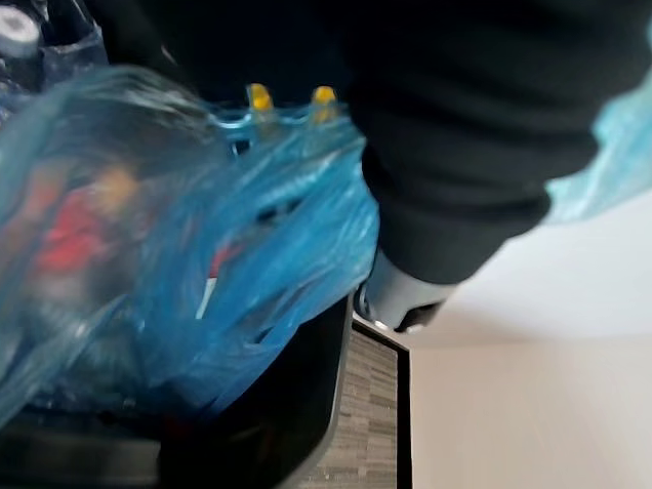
For this image, is the camera closer to the point at 445,250 or not, when compared with the point at 209,71? Answer in JSON.
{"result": true}
Tell me the distance from the viewpoint to the point at 526,135. (in inches) Answer in JSON.
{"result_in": 4}
Find which of the point at 169,65 and the point at 474,238 lies farther from the camera. Answer in JSON.
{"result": "point at 169,65"}
What depth would a depth sensor at the camera report for the point at 462,162 (inches)? Answer in JSON.
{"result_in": 4}
Checking: how far is the point at 460,89 from my camera right now (inches)? Answer in JSON.
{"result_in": 3}
